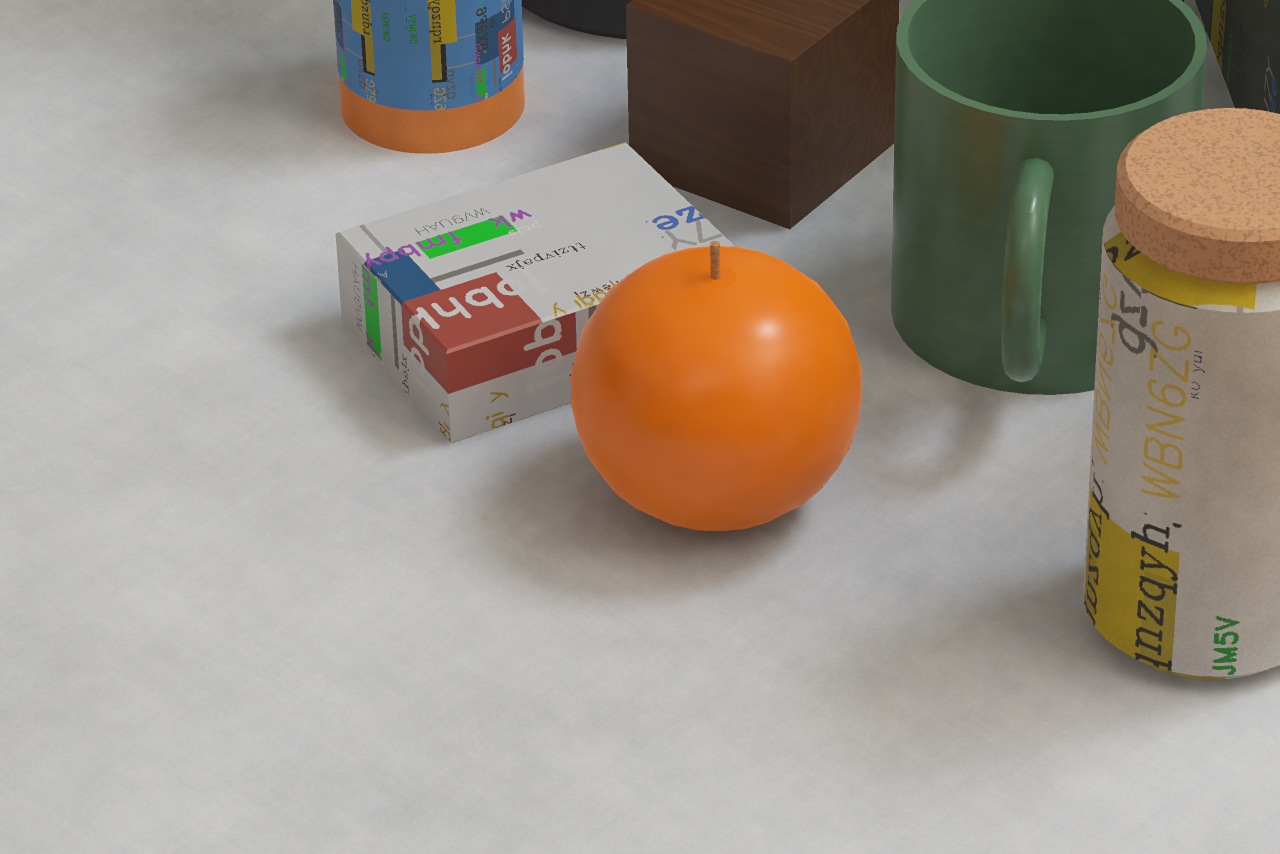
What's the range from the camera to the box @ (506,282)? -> 1151 millimetres
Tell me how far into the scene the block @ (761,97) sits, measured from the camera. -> 1205 millimetres
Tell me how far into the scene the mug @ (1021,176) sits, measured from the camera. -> 1105 millimetres
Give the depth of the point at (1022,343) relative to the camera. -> 1104 millimetres
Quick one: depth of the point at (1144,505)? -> 1028 millimetres
